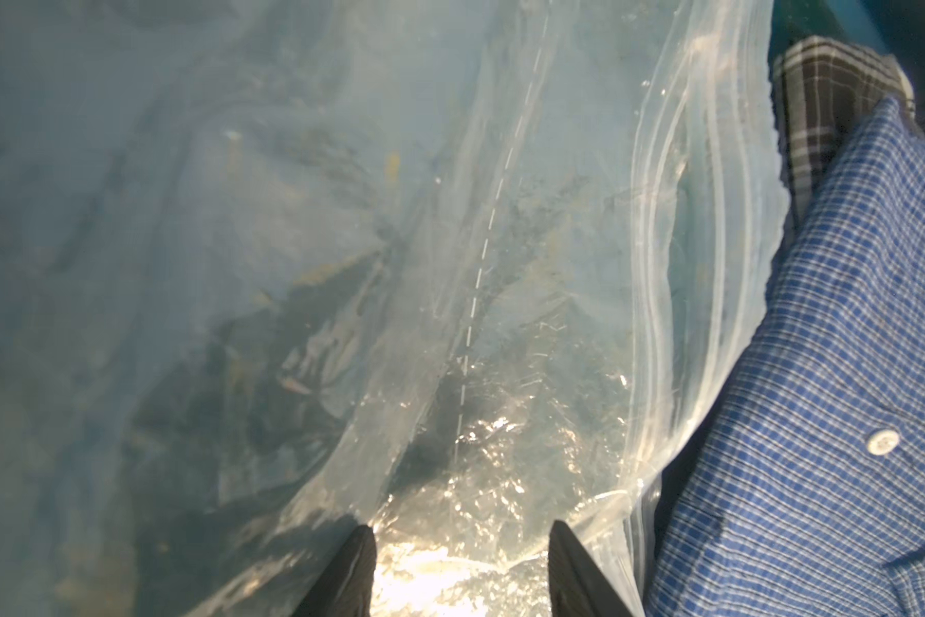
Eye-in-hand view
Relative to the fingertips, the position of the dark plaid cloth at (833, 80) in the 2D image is higher.
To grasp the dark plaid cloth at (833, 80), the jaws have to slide right.
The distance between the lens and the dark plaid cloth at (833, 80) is 7 inches.
